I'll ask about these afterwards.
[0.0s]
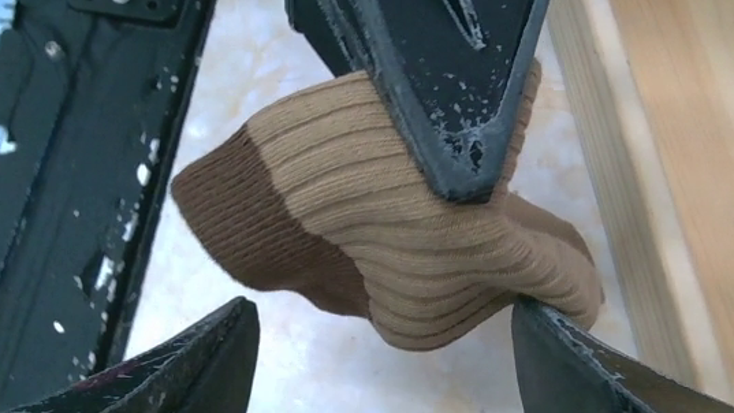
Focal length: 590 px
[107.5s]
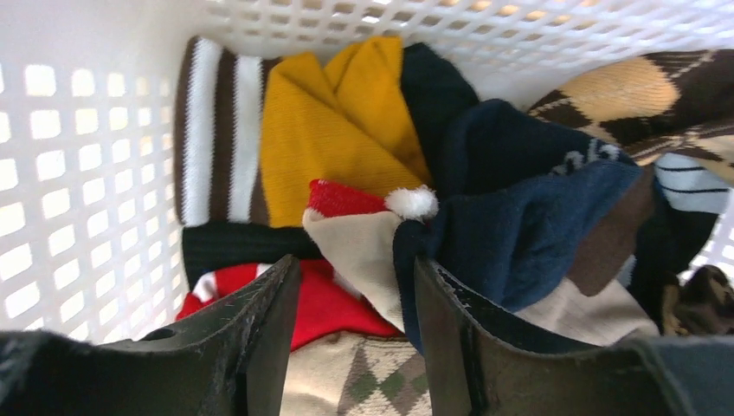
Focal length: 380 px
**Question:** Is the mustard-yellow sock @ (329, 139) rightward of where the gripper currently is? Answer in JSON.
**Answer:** {"result": false}

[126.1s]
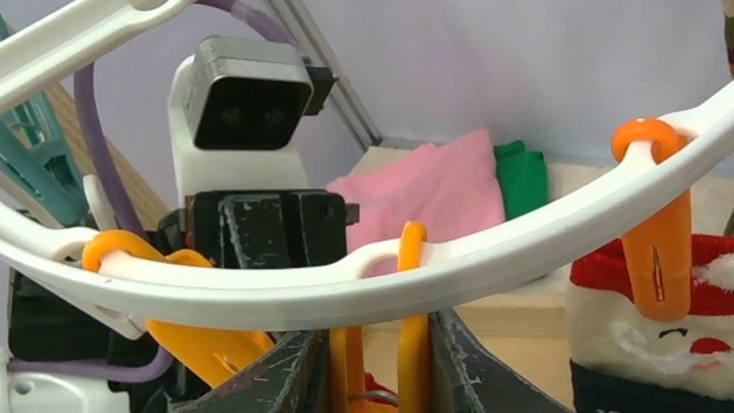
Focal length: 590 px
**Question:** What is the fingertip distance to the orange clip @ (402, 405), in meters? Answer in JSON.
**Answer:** {"result_m": 0.032}

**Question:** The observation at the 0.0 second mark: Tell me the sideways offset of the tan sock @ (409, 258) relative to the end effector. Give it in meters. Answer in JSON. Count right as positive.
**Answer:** {"right_m": 0.006}

